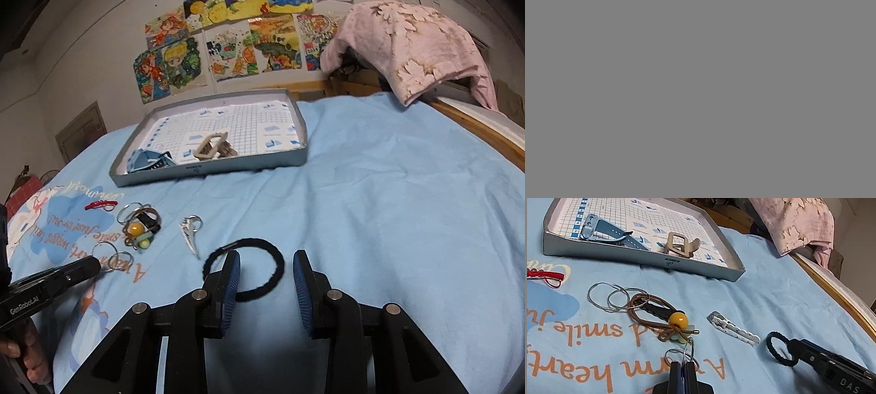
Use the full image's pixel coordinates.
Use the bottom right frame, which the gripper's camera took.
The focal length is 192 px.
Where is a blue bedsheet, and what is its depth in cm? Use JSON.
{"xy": [793, 295], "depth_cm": 33.4}
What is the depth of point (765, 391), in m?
0.15
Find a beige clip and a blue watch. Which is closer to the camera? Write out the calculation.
Beige clip: pixel (679, 246), depth ≈ 28.7 cm
Blue watch: pixel (609, 231), depth ≈ 23.9 cm
Comparison: 23.9 < 28.7
Closer to the camera: blue watch
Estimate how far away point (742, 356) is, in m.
0.18
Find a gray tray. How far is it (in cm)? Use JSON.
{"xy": [609, 255], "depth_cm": 22.6}
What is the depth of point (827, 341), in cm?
23.4
